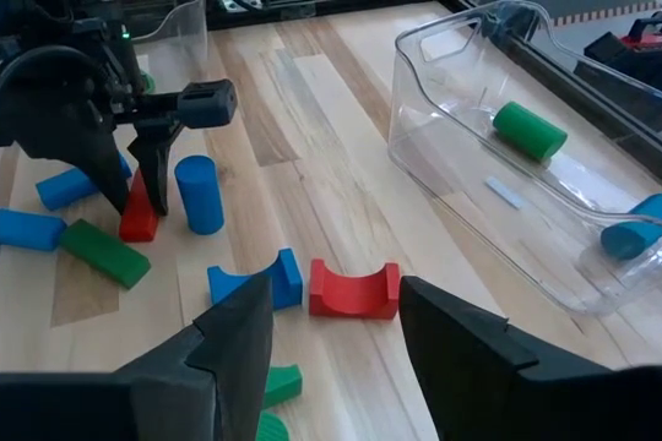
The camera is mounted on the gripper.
[request] Based on the photo, which is closer to the gripper's fingertips: the red block @ (362, 298) or the blue cylinder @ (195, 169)?
[reply] the red block
[request] Which one, the green block @ (90, 244) or the arched blue block @ (283, 271), is closer to the gripper's fingertips?
[reply] the arched blue block
